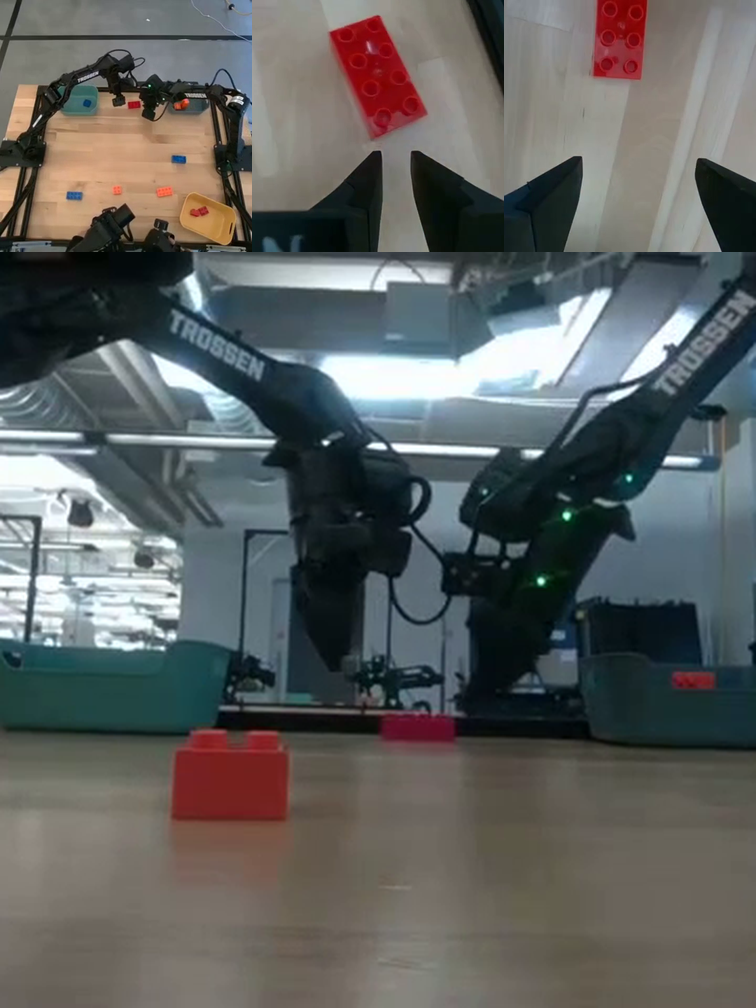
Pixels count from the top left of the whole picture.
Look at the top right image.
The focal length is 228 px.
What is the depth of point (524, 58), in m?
0.153
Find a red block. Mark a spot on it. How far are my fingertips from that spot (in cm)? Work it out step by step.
Where the fingertips would meet: pixel (640, 168), depth ≈ 11.0 cm
Red block: pixel (619, 38), depth ≈ 14.2 cm
Forward = object depth − fingertip depth = 14.2 − 11.0 = 3.2 cm
Right of the fingertips ≈ -1.0 cm
Down from the fingertips ≈ -7.6 cm
Total distance = √(forward² + right² + down²) = √(3.2² + (-1.0)² + (-7.6)²) = 8.3 cm
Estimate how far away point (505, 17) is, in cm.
14.6
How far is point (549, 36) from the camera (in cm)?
15.2
